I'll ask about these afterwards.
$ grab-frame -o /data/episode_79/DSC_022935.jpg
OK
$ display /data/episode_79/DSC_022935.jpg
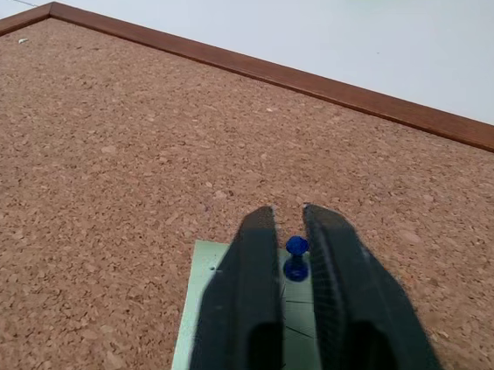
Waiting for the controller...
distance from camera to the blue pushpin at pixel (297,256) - 0.100 m
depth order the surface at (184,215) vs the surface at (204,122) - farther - the surface at (204,122)
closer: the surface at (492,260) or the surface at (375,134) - the surface at (492,260)
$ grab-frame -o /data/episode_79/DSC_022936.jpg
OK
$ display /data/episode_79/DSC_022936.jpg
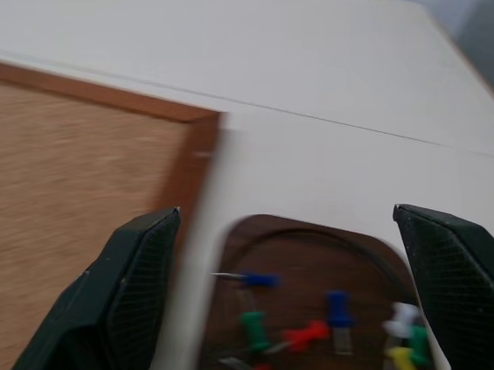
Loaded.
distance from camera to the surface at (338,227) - 0.177 m
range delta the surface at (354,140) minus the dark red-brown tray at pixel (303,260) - 0.090 m
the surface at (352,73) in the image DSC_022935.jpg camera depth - 0.210 m
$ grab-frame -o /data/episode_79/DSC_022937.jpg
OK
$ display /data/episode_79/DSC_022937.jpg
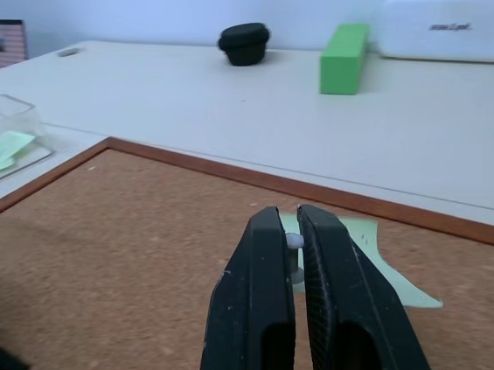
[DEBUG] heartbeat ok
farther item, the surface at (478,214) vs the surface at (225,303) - the surface at (478,214)
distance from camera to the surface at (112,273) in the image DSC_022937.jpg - 0.211 m
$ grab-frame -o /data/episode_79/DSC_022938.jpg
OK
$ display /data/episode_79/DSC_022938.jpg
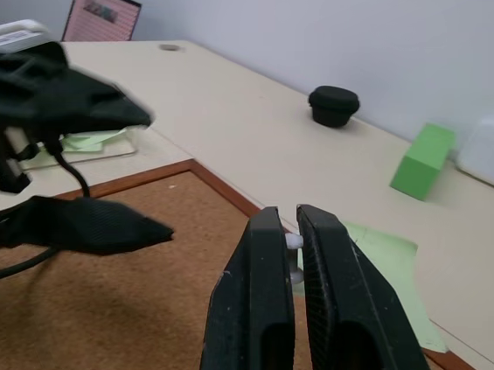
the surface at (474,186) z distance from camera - 0.502 m
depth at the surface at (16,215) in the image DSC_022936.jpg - 0.139 m
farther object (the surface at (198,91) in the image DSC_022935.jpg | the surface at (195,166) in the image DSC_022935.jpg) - the surface at (198,91) in the image DSC_022935.jpg
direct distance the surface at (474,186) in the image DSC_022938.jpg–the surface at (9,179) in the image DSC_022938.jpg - 0.563 m
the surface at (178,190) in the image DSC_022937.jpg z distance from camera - 0.279 m
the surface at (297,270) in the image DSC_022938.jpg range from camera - 0.091 m
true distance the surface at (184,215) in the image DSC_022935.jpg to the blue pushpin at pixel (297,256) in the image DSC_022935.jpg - 0.041 m
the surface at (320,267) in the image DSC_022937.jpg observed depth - 0.069 m
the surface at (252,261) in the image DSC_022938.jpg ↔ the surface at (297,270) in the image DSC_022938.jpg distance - 0.025 m
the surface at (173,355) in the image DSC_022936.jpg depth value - 0.120 m
